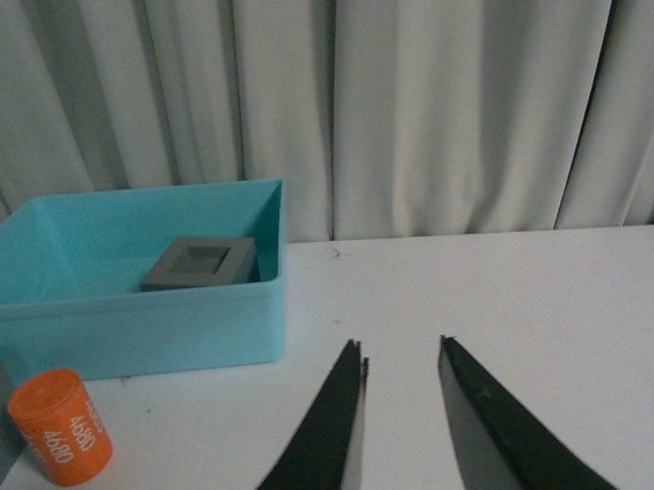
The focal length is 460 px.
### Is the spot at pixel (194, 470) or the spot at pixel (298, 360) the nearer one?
the spot at pixel (194, 470)

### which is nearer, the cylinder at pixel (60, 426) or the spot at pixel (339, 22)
the cylinder at pixel (60, 426)

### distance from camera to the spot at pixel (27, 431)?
32.1cm

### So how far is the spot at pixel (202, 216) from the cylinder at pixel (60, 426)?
32.9cm

